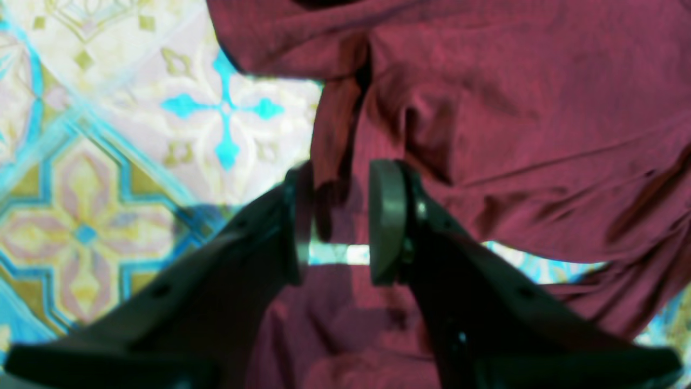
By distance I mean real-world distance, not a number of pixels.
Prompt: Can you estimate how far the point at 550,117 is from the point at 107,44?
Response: 0.25 metres

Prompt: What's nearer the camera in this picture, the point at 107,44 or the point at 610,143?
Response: the point at 107,44

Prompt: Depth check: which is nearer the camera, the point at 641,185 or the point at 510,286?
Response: the point at 510,286

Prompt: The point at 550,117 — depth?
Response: 0.18 metres

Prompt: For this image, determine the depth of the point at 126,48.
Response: 0.14 metres

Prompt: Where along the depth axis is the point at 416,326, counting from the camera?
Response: 0.17 metres

